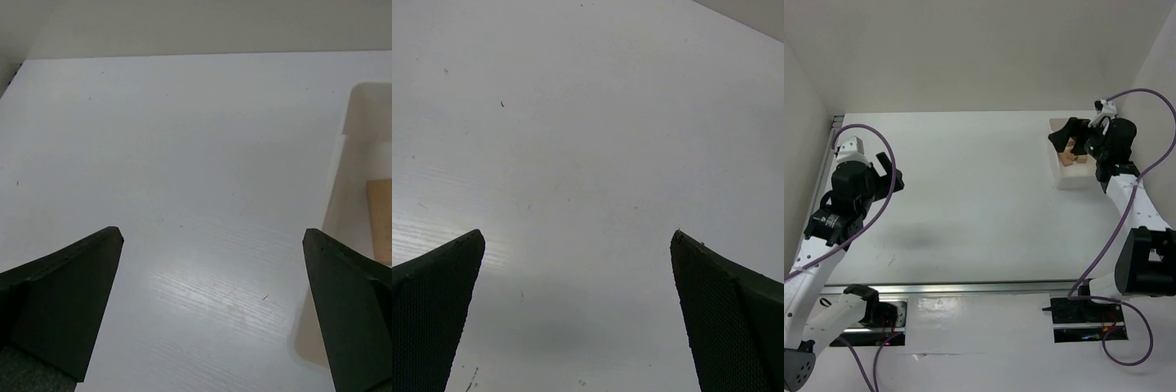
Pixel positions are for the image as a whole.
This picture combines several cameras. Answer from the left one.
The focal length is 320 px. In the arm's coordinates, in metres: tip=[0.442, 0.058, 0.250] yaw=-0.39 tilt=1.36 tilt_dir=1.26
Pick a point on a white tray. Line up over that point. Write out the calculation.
White tray: at (338, 167)
Where the gripper would land: (295, 303)
Error right in the image ≈ 0.064 m
Error up in the image ≈ 0.104 m
Image right, in the arm's axes = (cos(yaw), sin(yaw)) = (cos(-0.39), sin(-0.39)) = (0.925, -0.380)
Image up, in the arm's axes = (-sin(yaw), cos(yaw)) = (0.380, 0.925)
Move = error right × image right + error up × image up = 0.064 × (0.925, -0.380) + 0.104 × (0.380, 0.925) = (0.099, 0.072) m
New position = tip + move = (0.442, 0.058) + (0.099, 0.072) = (0.541, 0.130) m
Distance to move = √(0.099² + 0.072²) = 0.122 m
Lined up to begin with (within 0.02 m)? 0.122 ≥ 0.02, so no
